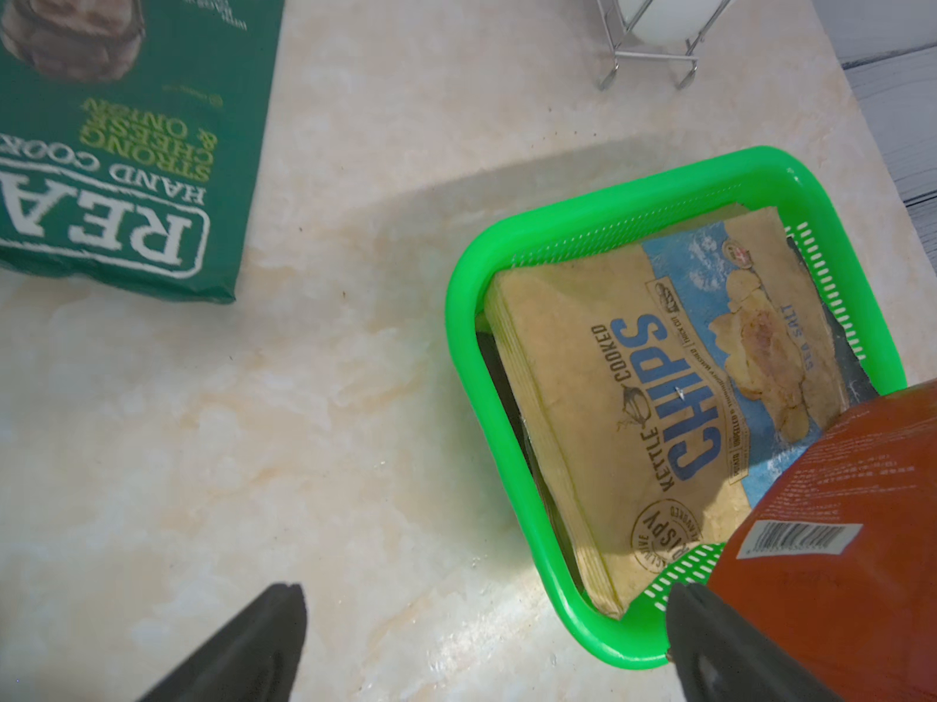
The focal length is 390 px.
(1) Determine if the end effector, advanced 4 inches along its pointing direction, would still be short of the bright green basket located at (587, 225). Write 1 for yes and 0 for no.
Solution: 1
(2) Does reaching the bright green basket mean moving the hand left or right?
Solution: Right.
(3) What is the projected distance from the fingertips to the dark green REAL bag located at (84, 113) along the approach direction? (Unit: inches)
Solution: 9.0 inches.
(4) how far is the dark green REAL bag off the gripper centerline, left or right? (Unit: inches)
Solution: Left by 9.7 inches.
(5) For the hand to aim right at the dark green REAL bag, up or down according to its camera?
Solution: Up.
